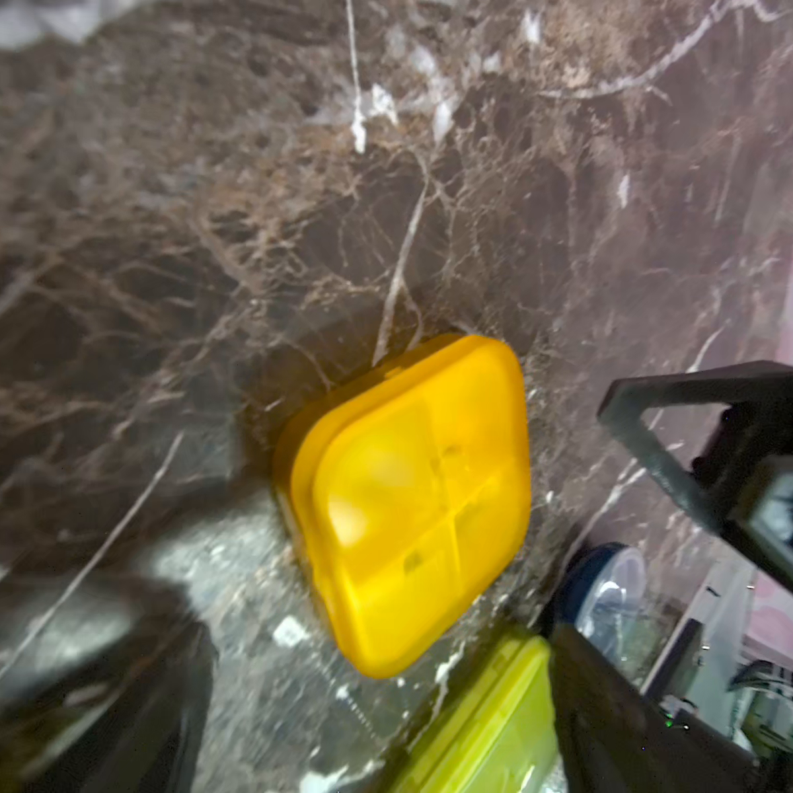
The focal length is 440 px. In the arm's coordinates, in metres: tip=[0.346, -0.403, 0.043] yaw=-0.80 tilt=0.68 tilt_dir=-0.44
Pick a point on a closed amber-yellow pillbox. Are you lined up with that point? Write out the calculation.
Closed amber-yellow pillbox: pixel (411, 501)
Going straight down, the gripper lands at: (356, 622)
Offset right in the image: about 0.017 m
Offset up in the image: about 0.023 m
Image right, in the arm's axes = (cos(yaw), sin(yaw)) = (cos(-0.80), sin(-0.80)) = (0.697, -0.717)
Image up, in the arm's axes = (-sin(yaw), cos(yaw)) = (0.717, 0.697)
Move = offset right * image right + offset up * image up = 0.017 * (0.697, -0.717) + 0.023 * (0.717, 0.697) = (0.028, 0.004) m
Target = tip + move = (0.346, -0.403) + (0.028, 0.004) = (0.374, -0.399) m
Length of the move = sqrt(0.028^2 + 0.004^2) = 0.028 m
Lined up (within 0.02 m)? 0.028 >= 0.02, so no
